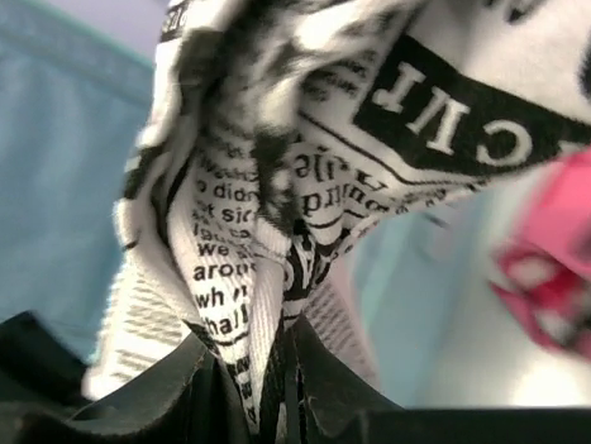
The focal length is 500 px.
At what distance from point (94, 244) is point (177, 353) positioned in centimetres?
59.5

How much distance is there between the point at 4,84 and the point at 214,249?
593mm

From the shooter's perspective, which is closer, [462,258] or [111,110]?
[462,258]

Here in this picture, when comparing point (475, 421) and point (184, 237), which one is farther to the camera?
point (184, 237)

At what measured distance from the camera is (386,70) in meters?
0.088

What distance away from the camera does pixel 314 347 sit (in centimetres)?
10.7

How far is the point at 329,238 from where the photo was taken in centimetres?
10.4

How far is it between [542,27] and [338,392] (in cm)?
6.6

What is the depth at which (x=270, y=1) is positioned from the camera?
0.091 metres

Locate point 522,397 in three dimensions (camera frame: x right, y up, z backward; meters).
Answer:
(0.167, -0.130, -0.367)

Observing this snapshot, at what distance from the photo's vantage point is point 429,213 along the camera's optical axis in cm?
36.7

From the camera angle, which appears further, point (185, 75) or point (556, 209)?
point (556, 209)

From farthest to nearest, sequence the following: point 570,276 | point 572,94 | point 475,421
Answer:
point 570,276
point 572,94
point 475,421

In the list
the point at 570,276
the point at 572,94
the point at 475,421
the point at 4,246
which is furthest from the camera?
the point at 4,246

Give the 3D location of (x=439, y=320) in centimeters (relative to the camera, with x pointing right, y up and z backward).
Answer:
(11.8, -8.2, -41.2)

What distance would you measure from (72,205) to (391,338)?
1.482 feet

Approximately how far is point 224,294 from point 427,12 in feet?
0.195

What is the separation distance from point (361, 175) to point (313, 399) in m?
0.043

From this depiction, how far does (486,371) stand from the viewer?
0.393 meters

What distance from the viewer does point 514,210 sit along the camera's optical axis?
433 millimetres

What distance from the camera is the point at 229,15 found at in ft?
0.302

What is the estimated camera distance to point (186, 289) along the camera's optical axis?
3.91 inches

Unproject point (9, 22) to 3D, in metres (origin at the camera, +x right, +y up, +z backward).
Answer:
(-0.325, 0.227, -0.563)
